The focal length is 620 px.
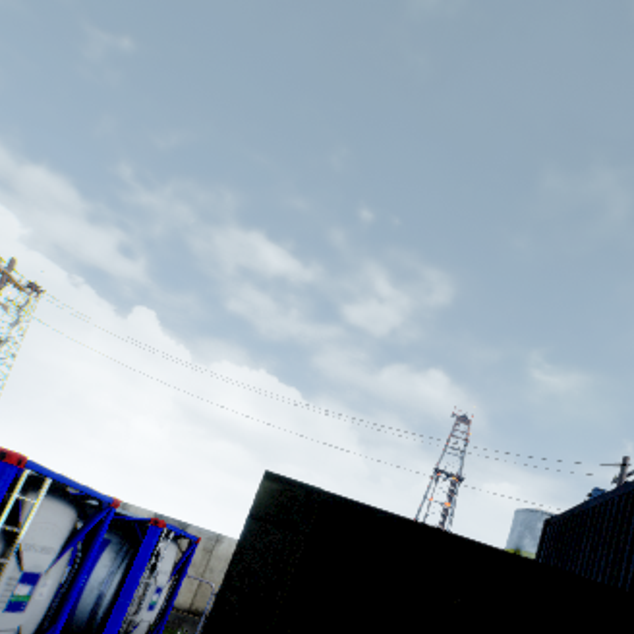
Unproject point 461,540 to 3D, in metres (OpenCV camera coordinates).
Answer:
(0.57, 0.89, 2.26)

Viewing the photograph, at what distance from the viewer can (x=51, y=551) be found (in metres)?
7.79

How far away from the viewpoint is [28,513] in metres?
7.30

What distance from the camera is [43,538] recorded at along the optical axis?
7578 mm

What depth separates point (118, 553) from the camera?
11123 mm

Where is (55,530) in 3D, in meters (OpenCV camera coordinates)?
(-3.27, 2.79, 7.87)

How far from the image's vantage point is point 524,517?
38741 mm

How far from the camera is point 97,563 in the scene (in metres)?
11.0

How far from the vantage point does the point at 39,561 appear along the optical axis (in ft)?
24.7

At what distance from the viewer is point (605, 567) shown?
9.14 meters

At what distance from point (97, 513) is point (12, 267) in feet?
52.1

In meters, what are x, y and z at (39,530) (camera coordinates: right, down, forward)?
(-3.30, 2.65, 7.51)

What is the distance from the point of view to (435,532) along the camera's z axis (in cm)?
228
